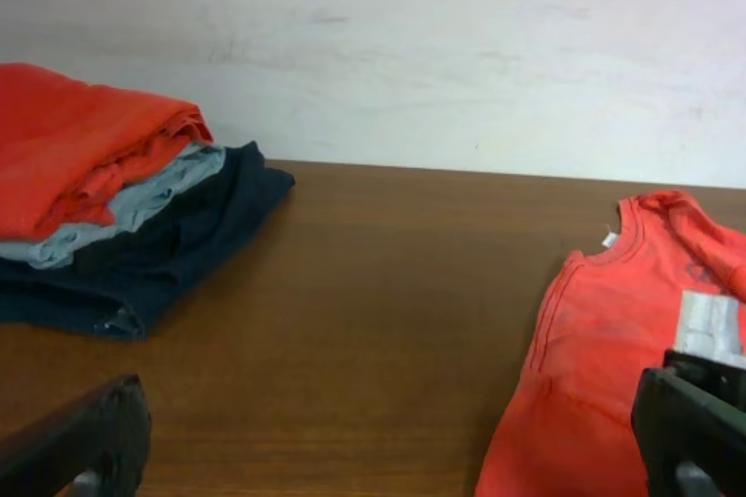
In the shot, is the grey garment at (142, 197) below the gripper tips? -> no
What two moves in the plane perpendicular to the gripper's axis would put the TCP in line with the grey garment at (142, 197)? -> left 0.204 metres and down 0.087 metres
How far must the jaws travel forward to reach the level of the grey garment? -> 0.296 metres
